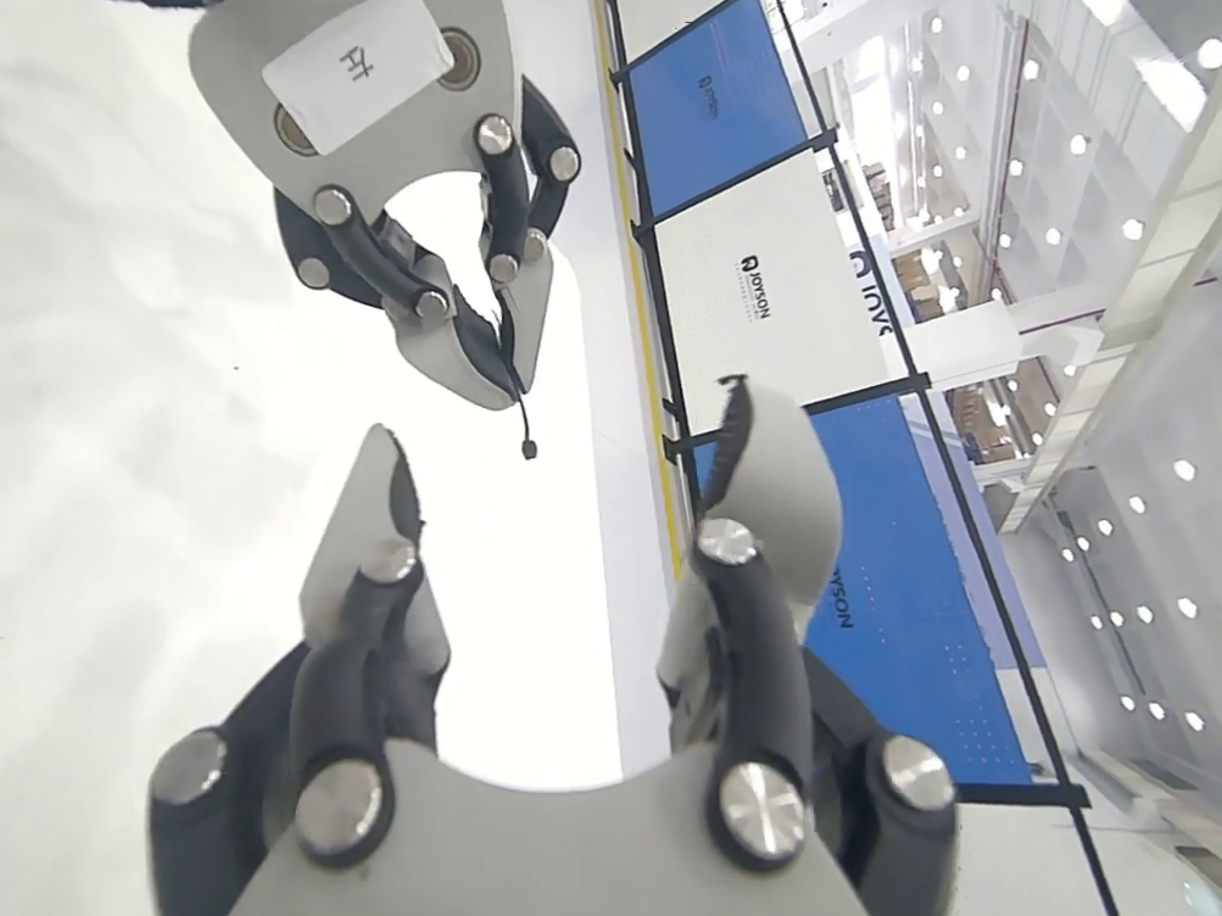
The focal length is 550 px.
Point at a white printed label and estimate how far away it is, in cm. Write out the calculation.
Pixel: (341, 79)
Opposite edges: (290, 114), (433, 17)
Size in the image = √((433 − 290)² + (114 − 17)²) = 173 px
True size ≈ 3.9 cm
Distance = focal length × true size ÷ size in the image = 550 × 3.9 ÷ 173 = 12.4 cm
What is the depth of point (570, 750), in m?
0.41
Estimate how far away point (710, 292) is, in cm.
239.1
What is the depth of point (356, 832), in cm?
5.4
